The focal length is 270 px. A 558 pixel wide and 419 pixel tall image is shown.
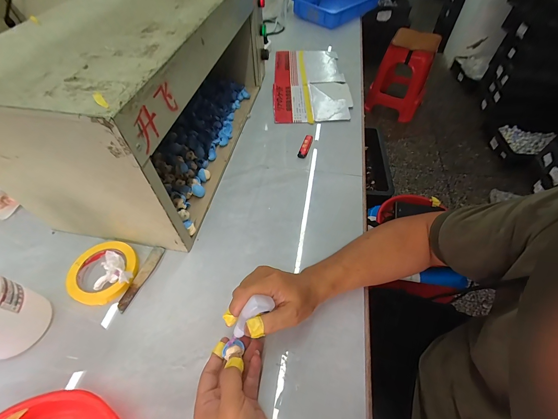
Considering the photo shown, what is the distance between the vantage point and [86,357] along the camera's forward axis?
1.278 ft

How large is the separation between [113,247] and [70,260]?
8.3cm

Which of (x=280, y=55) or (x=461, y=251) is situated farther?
(x=280, y=55)

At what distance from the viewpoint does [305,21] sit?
3.537ft

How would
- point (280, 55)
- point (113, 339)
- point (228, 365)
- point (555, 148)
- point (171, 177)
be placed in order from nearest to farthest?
point (228, 365)
point (113, 339)
point (171, 177)
point (280, 55)
point (555, 148)

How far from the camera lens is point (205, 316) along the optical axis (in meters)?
0.418

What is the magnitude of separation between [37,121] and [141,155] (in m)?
0.108

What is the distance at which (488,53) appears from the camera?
77.67 inches

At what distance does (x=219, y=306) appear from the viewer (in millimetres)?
431

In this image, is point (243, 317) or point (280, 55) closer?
point (243, 317)

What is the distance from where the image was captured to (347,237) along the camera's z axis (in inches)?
20.40

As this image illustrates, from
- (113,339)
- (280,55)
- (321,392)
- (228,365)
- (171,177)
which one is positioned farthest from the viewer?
(280,55)

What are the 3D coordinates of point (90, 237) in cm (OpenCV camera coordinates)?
(-35.8, 5.4, 50.6)

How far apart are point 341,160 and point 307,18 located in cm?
80.2

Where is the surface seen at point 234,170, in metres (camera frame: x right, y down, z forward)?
(-0.103, -0.089, 0.615)

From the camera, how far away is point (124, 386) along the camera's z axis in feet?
1.195

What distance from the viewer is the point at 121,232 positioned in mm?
480

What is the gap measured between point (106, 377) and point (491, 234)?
1.789ft

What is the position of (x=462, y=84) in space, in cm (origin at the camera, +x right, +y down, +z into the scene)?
(135.7, -92.4, 196.6)

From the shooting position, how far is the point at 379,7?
177.9cm

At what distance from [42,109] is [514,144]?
2.088m

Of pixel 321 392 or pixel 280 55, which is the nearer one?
pixel 321 392

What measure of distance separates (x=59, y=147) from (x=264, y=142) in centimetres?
42.4
